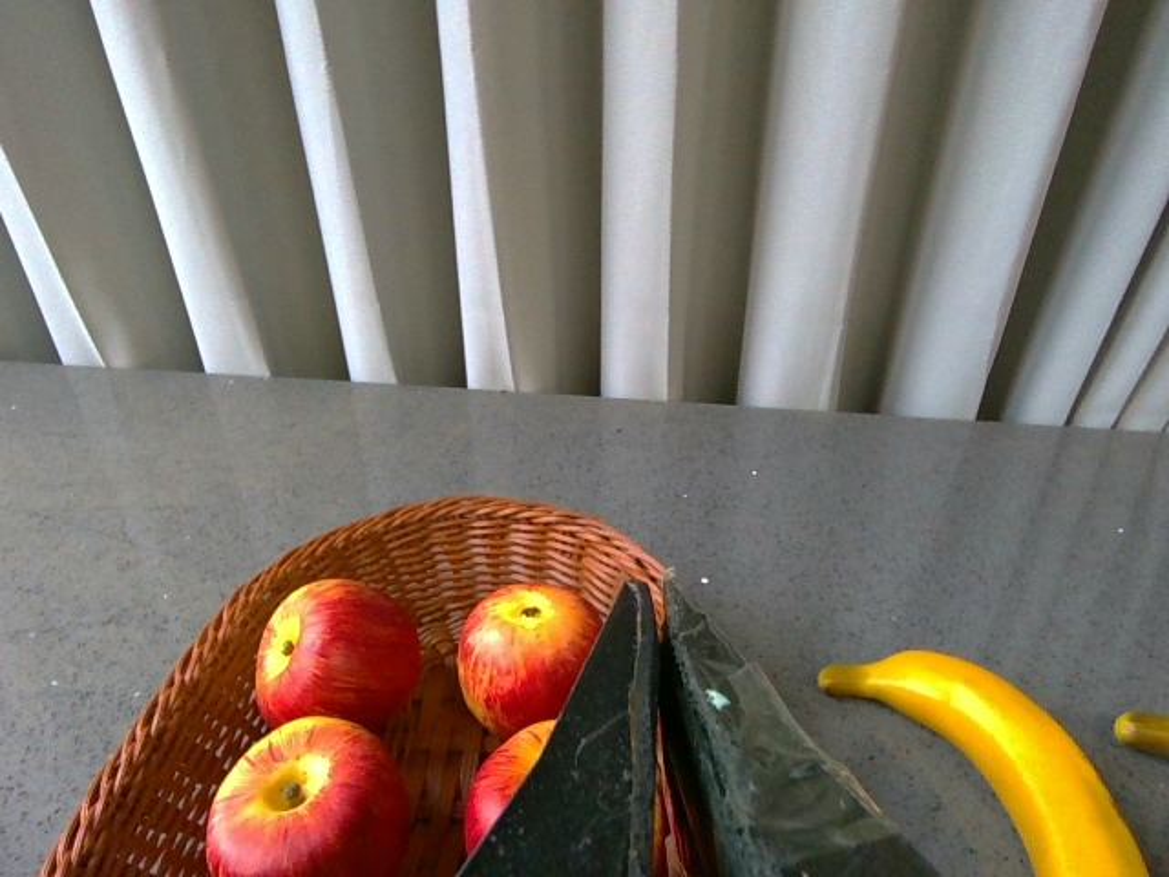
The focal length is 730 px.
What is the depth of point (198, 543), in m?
0.504
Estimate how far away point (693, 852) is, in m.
0.078
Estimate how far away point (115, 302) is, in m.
0.698
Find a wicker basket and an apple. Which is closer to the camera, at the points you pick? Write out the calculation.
Wicker basket: pixel (441, 552), depth ≈ 41.6 cm
Apple: pixel (315, 803), depth ≈ 25.1 cm
Compare the depths: 25.1 < 41.6
Answer: apple
